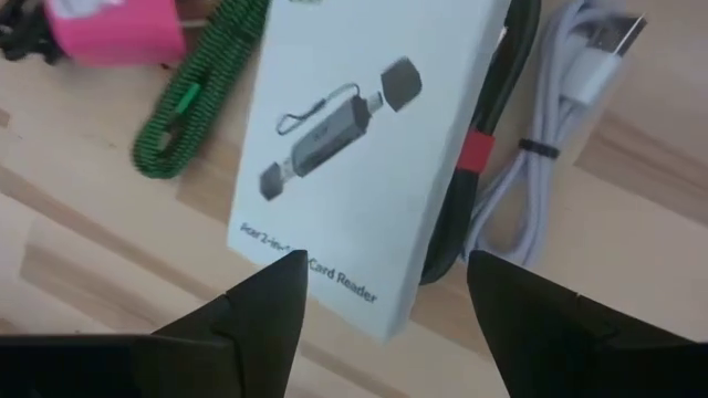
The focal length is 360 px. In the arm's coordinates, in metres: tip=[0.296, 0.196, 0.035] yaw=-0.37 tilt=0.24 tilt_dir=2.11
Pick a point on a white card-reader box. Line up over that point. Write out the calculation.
White card-reader box: pixel (371, 156)
Going straight down, the gripper lands at: (392, 253)
Error right in the picture ≈ -0.009 m
Error up in the picture ≈ 0.031 m
Picture right, in the arm's axes = (cos(yaw), sin(yaw)) = (cos(-0.37), sin(-0.37)) = (0.932, -0.362)
Picture up, in the arm's axes = (-sin(yaw), cos(yaw)) = (0.362, 0.932)
Move = error right × picture right + error up × picture up = -0.009 × (0.932, -0.362) + 0.031 × (0.362, 0.932) = (0.003, 0.032) m
Target = tip + move = (0.296, 0.196) + (0.003, 0.032) = (0.299, 0.228) m
Distance to move = √(0.003² + 0.032²) = 0.032 m
Already lined up (within 0.02 m)? 0.032 ≥ 0.02, so no
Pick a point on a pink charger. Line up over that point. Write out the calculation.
Pink charger: pixel (112, 28)
Going straight down, the gripper lands at: (392, 253)
Error right in the picture ≈ -0.100 m
Error up in the picture ≈ 0.074 m
Picture right, in the arm's axes = (cos(yaw), sin(yaw)) = (cos(-0.37), sin(-0.37)) = (0.932, -0.362)
Picture up, in the arm's axes = (-sin(yaw), cos(yaw)) = (0.362, 0.932)
Move = error right × picture right + error up × picture up = -0.100 × (0.932, -0.362) + 0.074 × (0.362, 0.932) = (-0.066, 0.105) m
Target = tip + move = (0.296, 0.196) + (-0.066, 0.105) = (0.230, 0.301) m
Distance to move = √((-0.066)² + 0.105²) = 0.124 m
Already lined up (within 0.02 m)? 0.124 ≥ 0.02, so no
